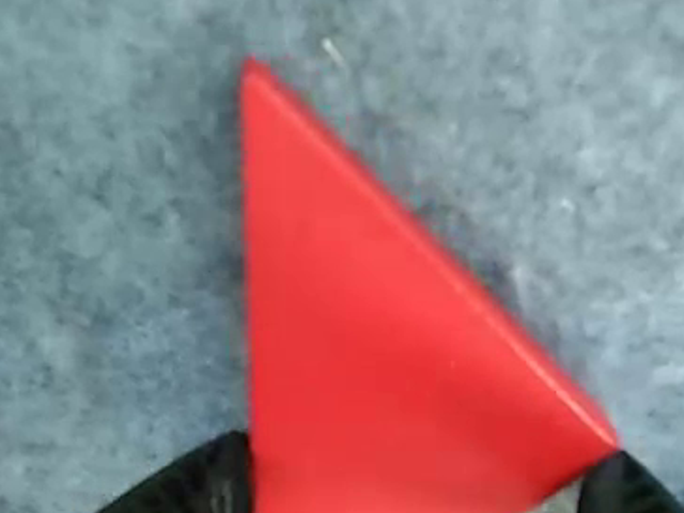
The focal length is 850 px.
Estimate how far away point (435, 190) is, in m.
0.107
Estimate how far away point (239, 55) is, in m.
0.101
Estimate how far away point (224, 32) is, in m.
0.100
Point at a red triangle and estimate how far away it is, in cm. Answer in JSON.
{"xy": [412, 418], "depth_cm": 11.0}
